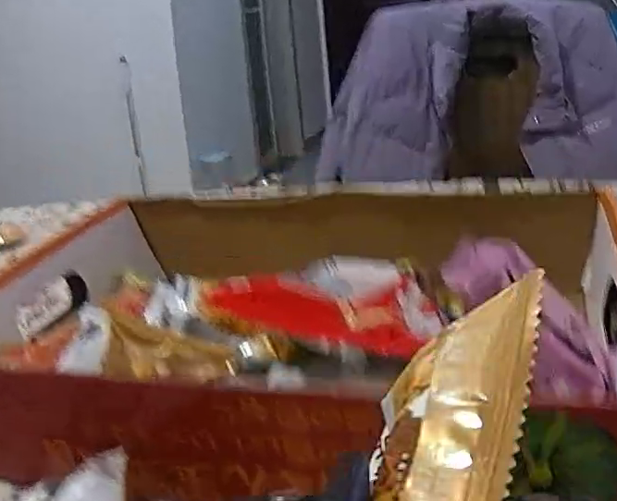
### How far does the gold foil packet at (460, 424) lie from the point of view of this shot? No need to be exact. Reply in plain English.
4 inches, roughly.

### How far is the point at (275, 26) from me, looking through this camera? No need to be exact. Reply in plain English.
Somewhere near 157 inches.

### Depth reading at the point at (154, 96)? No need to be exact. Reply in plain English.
Its depth is about 112 inches.

